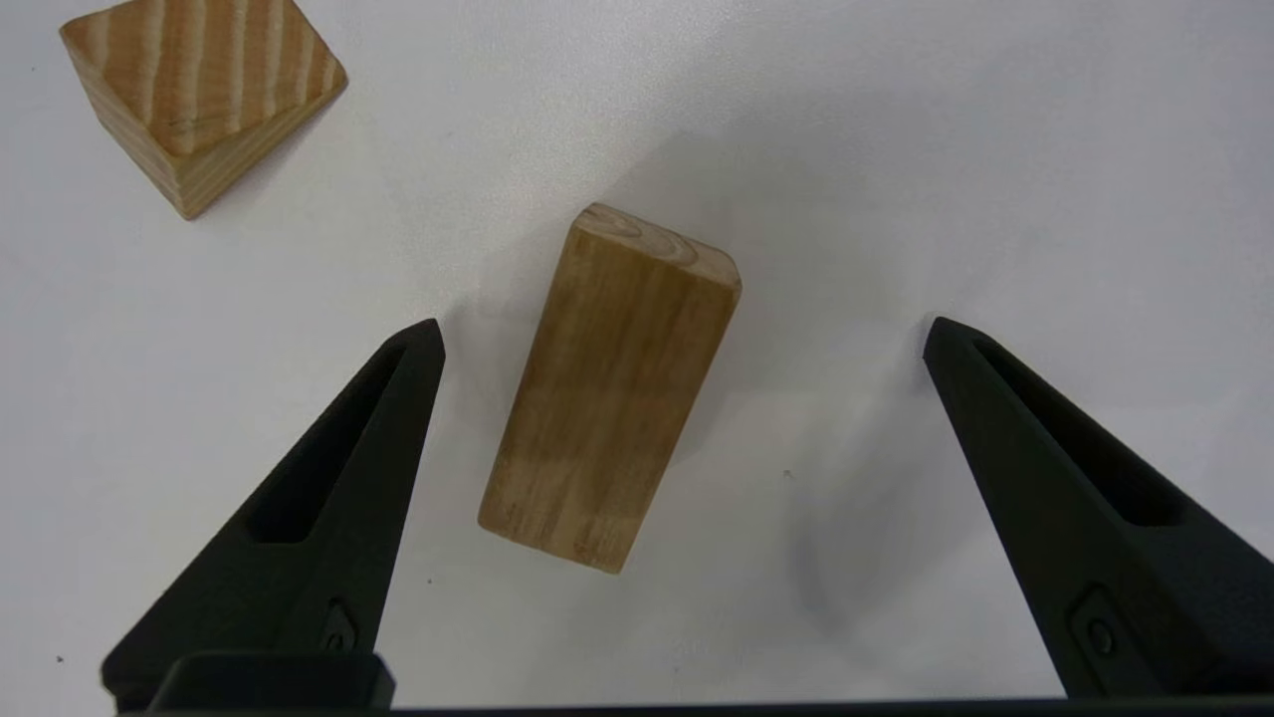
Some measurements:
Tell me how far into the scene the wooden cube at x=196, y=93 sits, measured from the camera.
Roughly 106 mm.

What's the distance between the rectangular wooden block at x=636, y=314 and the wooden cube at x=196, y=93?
Roughly 83 mm.

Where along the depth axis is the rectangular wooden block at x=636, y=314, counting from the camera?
Roughly 103 mm.

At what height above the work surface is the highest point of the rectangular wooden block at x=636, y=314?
Roughly 30 mm.

